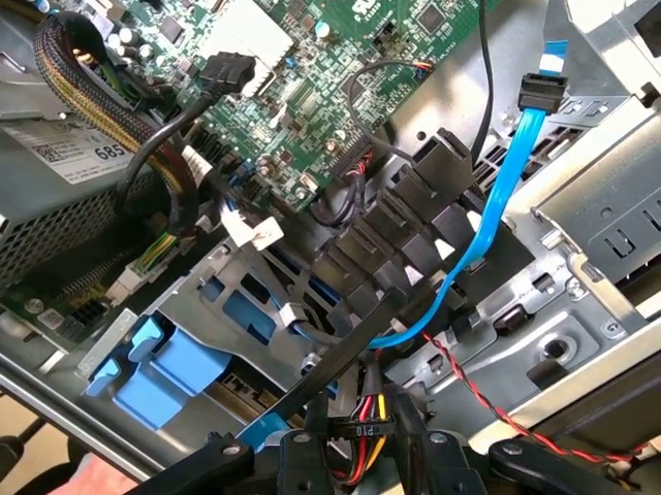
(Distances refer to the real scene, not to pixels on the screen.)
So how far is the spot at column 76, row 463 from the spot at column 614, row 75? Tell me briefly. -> Around 1397 mm, point to point.
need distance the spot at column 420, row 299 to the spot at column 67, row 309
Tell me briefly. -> 181 mm
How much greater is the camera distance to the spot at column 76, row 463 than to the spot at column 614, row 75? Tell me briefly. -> Around 933 mm, I think.
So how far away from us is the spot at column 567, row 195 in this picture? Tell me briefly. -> Approximately 186 mm.
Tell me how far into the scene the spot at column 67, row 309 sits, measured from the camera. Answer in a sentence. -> It's about 207 mm away.
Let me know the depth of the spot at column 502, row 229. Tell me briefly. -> Close to 193 mm.
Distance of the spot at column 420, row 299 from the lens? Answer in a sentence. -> It's 208 mm away.
